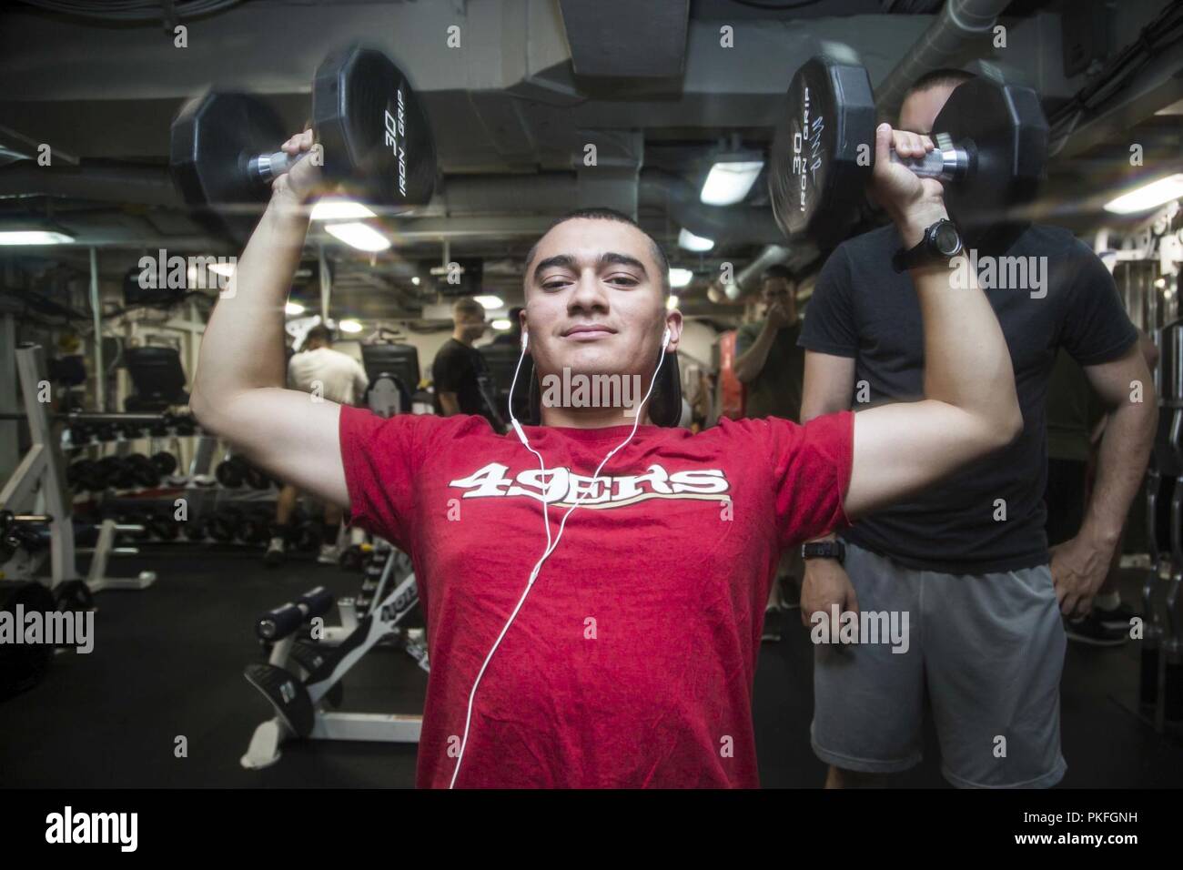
<question>If you stretched a string from the black dumbbell near column 846, row 149 straight to the black wristwatch near column 930, row 247, how long would it be? (Unit: cm) Leave out the unit.</question>
<answer>13.5</answer>
<question>What's the distance to the black wristwatch near column 930, row 247 from the camera position? (Unit: cm) Leave out the unit.</question>
<answer>83.4</answer>
